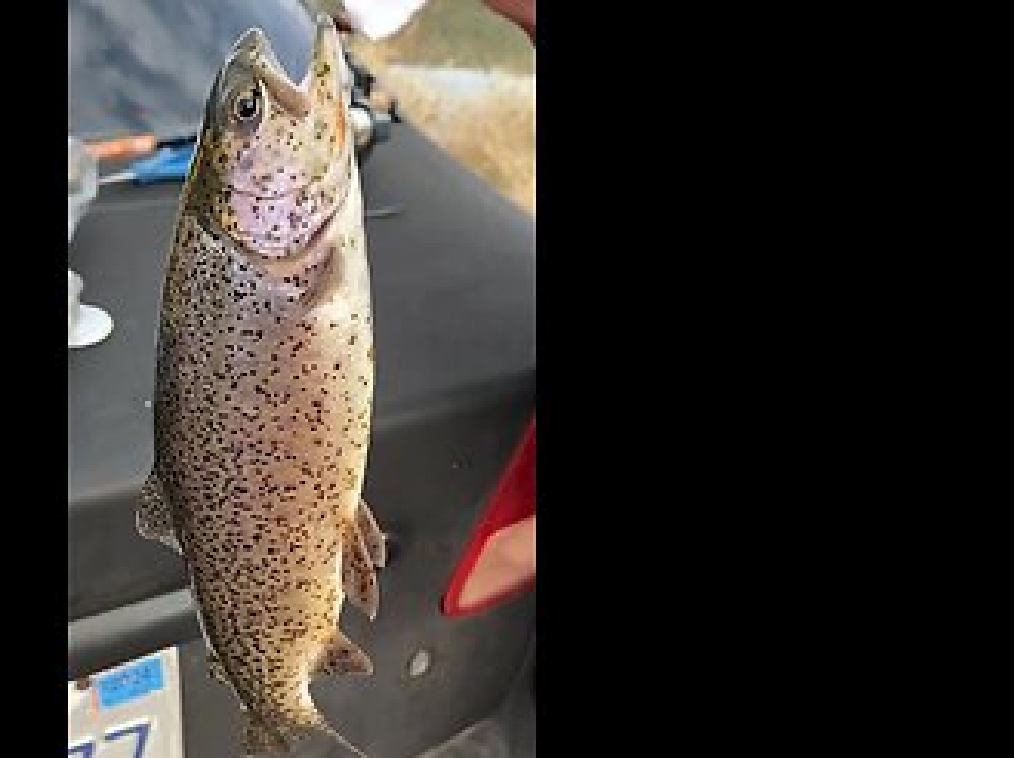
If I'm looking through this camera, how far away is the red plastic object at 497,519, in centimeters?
It's roughly 187.9 cm from the lens.

